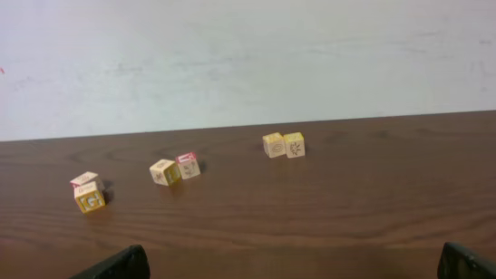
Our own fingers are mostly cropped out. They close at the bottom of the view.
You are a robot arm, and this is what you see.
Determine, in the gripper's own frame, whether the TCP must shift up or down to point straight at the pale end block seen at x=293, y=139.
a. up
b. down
b.

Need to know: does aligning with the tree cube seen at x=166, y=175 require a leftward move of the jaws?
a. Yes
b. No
a.

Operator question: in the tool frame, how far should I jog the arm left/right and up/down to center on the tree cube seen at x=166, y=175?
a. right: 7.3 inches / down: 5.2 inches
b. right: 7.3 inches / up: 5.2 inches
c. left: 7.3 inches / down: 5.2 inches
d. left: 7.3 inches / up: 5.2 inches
c.

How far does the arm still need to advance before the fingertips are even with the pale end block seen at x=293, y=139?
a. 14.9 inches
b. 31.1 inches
a.

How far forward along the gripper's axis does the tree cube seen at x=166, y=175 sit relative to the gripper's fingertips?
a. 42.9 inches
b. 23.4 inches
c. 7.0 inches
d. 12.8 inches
d.

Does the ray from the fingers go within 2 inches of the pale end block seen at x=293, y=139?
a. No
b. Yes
a.

